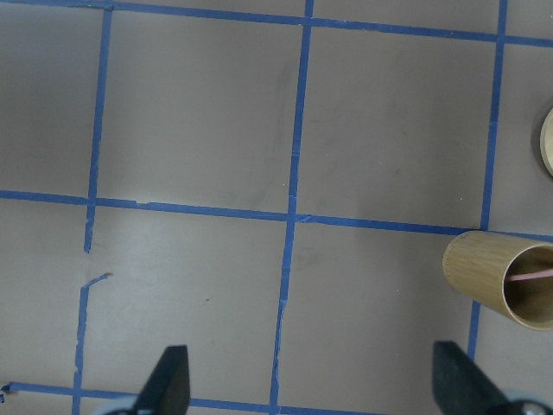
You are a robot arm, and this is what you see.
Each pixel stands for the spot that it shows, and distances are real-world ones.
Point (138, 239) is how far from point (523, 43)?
20.9 in or so.
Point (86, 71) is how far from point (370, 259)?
16.4 in or so.
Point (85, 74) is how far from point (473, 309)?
22.0 in or so.
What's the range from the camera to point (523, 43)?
Looks like 19.3 in.
